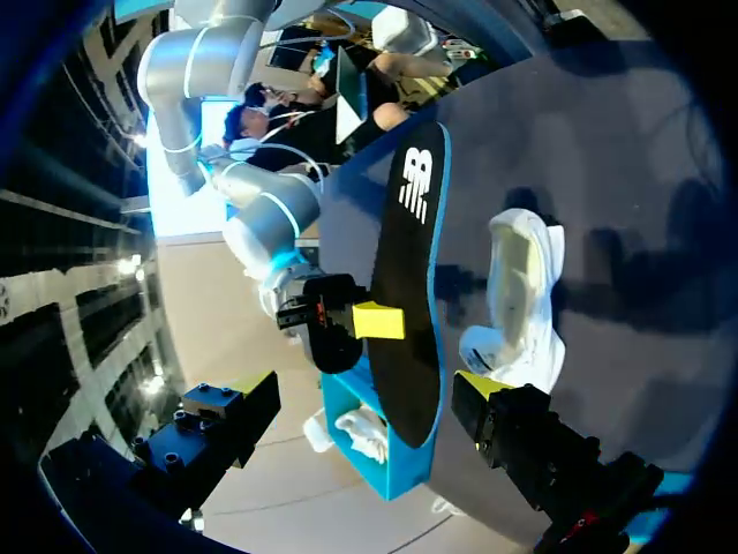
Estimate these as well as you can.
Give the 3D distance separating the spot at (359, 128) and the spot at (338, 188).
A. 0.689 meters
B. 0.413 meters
B. 0.413 meters

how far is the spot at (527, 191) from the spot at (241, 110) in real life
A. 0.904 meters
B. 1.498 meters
B. 1.498 meters

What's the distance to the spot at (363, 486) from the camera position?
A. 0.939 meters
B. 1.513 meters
B. 1.513 meters

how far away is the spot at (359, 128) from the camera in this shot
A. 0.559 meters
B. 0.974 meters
B. 0.974 meters

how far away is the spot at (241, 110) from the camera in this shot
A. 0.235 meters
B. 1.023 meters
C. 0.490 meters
B. 1.023 meters

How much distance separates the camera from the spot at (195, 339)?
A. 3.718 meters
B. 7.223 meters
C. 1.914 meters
C. 1.914 meters

